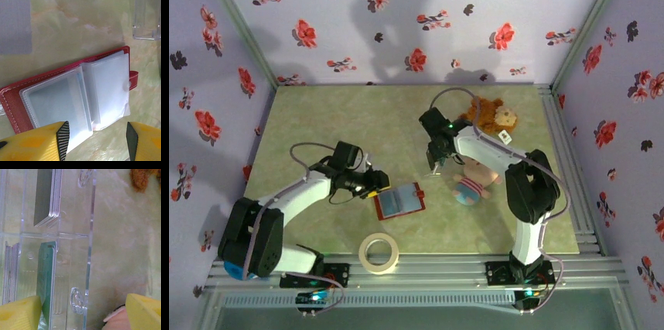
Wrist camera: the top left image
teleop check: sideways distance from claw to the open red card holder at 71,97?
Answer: Left 27 mm
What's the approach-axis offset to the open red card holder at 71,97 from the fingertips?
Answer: About 43 mm
